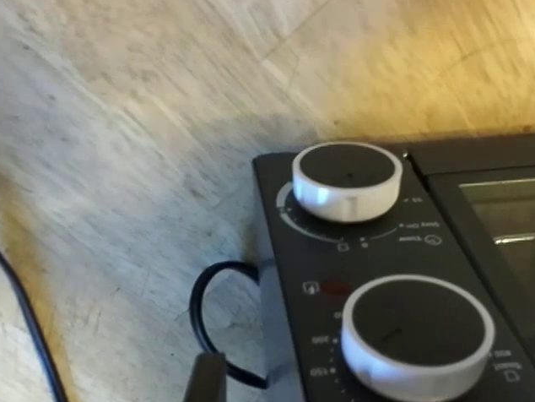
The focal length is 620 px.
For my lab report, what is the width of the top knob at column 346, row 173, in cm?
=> Around 4 centimeters.
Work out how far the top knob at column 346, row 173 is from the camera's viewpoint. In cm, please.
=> Around 24 centimeters.
